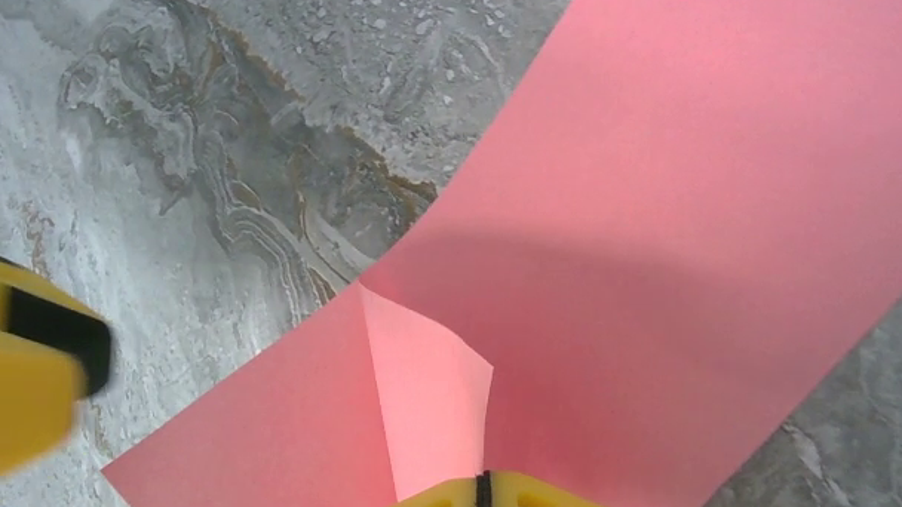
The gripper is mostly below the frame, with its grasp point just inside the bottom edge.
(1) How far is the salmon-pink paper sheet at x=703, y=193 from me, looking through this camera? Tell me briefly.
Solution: Its depth is about 12.3 centimeters.
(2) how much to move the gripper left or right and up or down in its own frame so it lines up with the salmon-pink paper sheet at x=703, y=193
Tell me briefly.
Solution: You'd move 4.8 centimeters right and 3.7 centimeters up.
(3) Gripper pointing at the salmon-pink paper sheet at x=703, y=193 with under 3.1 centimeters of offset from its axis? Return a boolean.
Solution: False
